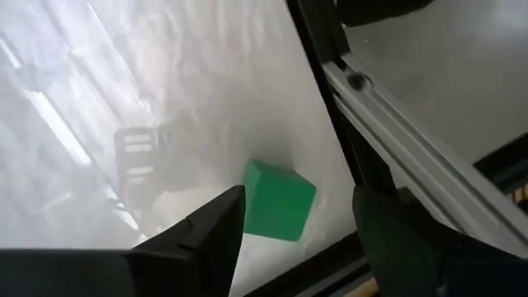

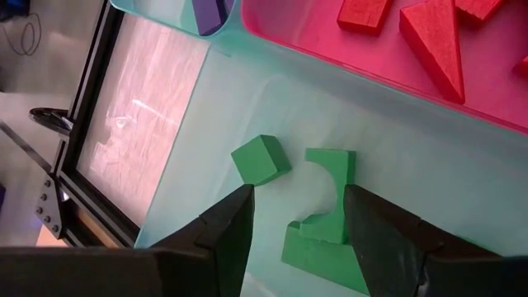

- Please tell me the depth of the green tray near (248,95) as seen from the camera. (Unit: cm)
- Close to 23 centimetres.
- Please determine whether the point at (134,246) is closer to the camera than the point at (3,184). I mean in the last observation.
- Yes.
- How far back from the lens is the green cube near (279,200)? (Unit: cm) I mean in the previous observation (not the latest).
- 13 centimetres.
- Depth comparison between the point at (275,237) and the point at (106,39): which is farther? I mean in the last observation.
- The point at (106,39), it's more distant.
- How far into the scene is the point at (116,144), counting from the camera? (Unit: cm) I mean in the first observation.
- 13 centimetres.
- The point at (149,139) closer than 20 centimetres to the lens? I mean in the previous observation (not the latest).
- Yes.
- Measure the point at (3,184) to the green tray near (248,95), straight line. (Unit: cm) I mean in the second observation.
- approx 318 centimetres
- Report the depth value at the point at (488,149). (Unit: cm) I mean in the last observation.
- I'd estimate 16 centimetres.
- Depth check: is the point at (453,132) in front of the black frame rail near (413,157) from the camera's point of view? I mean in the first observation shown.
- No.
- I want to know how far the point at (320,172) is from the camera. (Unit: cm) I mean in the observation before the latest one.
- The depth is 16 centimetres.
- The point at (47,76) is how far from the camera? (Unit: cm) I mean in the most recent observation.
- It's about 224 centimetres away.
